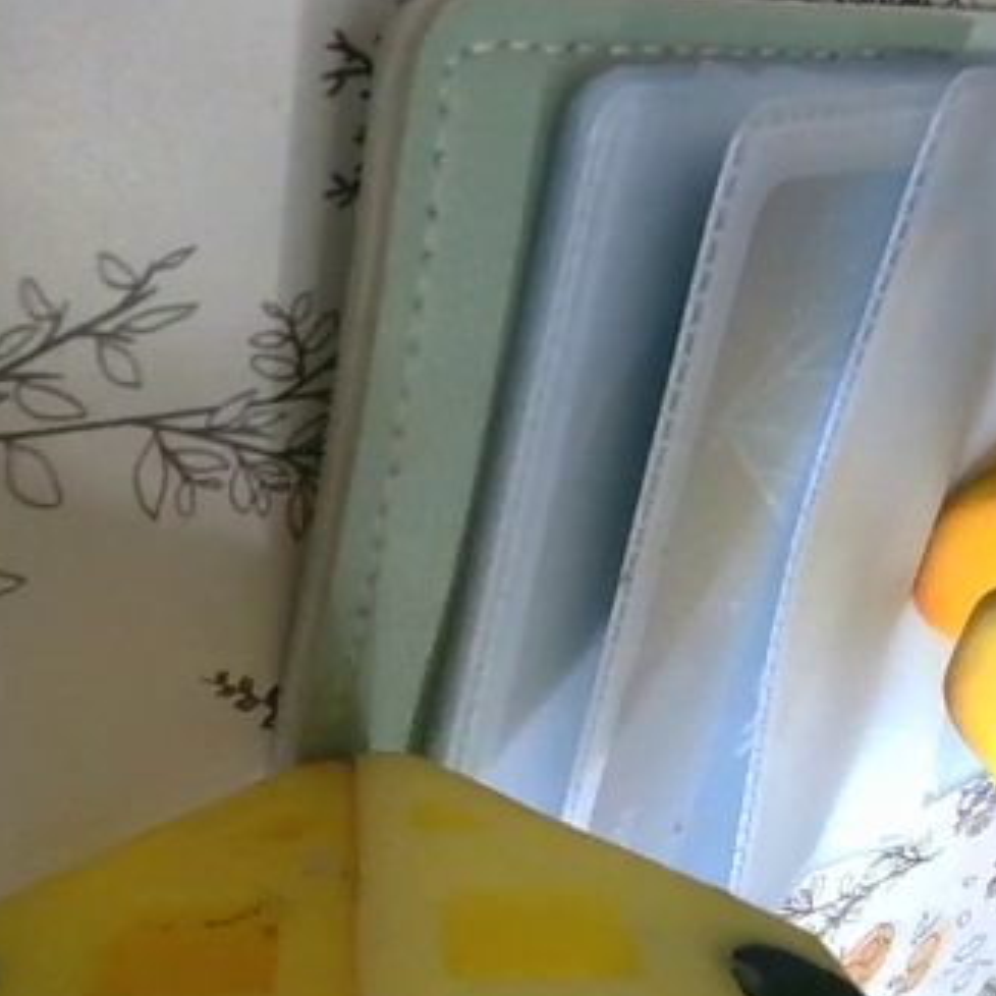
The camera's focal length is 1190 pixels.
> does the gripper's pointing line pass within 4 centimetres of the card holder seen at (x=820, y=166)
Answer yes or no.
No
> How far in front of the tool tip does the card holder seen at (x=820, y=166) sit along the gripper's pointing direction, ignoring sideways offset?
2.3 centimetres
